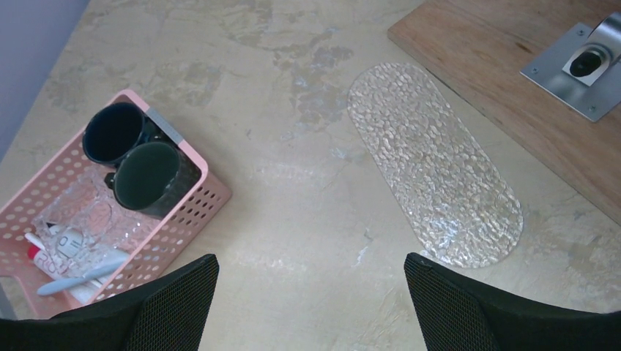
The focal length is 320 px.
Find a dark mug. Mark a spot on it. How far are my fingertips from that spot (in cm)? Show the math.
Where the fingertips would meet: pixel (311, 257), depth ≈ 14.6 cm
Dark mug: pixel (156, 175), depth ≈ 39.4 cm
Ahead = object depth − fingertip depth = 39.4 − 14.6 = 24.8 cm
Right of the fingertips ≈ -19.7 cm
Down from the fingertips ≈ -4.0 cm
Distance = √(ahead² + right² + down²) = √(24.8² + (-19.7)² + (-4.0)²) = 31.9 cm
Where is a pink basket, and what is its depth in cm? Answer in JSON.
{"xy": [208, 197], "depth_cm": 39.1}
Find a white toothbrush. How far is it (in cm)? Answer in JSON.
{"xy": [61, 284], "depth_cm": 41.1}
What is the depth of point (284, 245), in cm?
39.9
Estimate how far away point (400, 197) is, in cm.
38.5
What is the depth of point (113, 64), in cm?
58.8
